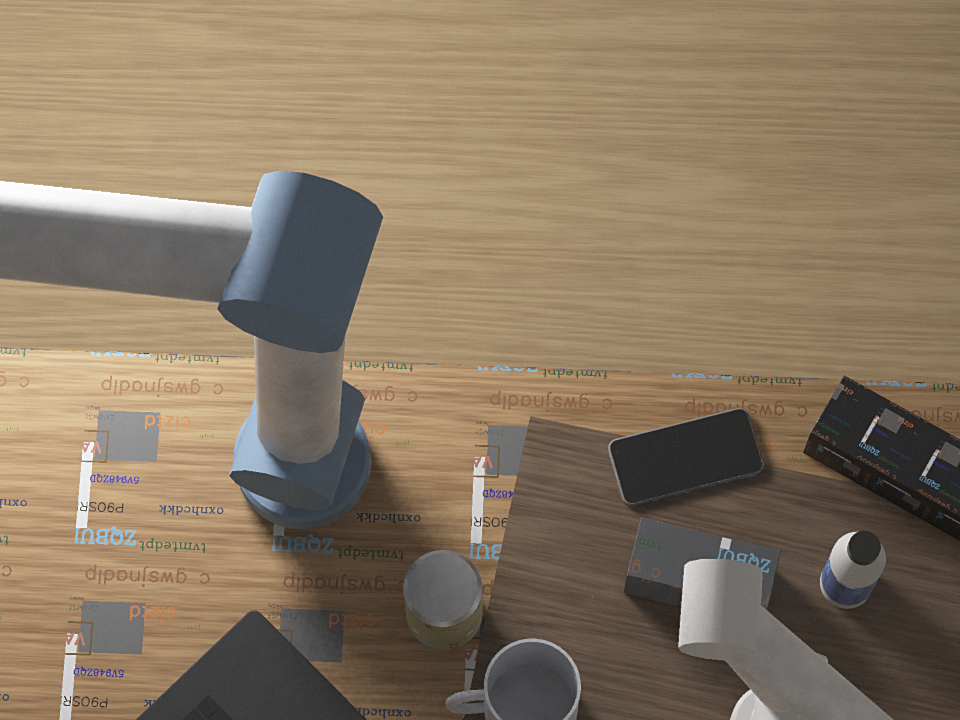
Depth reading at the phone @ <685, 457> (cm)? Number only.
=> 285
The mug @ <525, 685> closer than 390 centimeters to the lens? Answer yes or no.
=> Yes.
What's the depth of the spot at pixel <407, 348> in this frame (cm)? Number only.
=> 363
quick check: the can @ <443, 599> or the spot at pixel <41, 76> closer to cam?
=> can @ <443, 599>
Straight-line distance, the mug @ <525, 685> to the phone @ <685, 457> (cm)? Number only.
=> 28
I need to know which is nearer the camera, the spot at pixel <680, 235> or the spot at pixel <19, 498>.
=> spot at pixel <19, 498>
Can you tell how far the spot at pixel <527, 604> is from the camera (cm)? Number only.
=> 282
